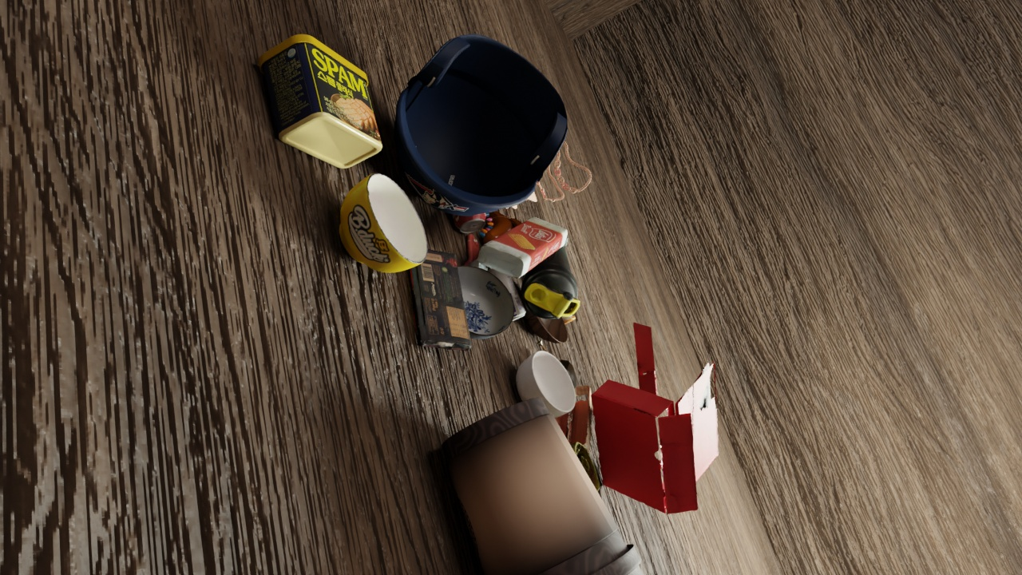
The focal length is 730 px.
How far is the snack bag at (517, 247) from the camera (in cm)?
120.6
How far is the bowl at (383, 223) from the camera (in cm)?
85.9
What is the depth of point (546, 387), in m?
1.115
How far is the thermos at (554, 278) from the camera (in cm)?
128.6
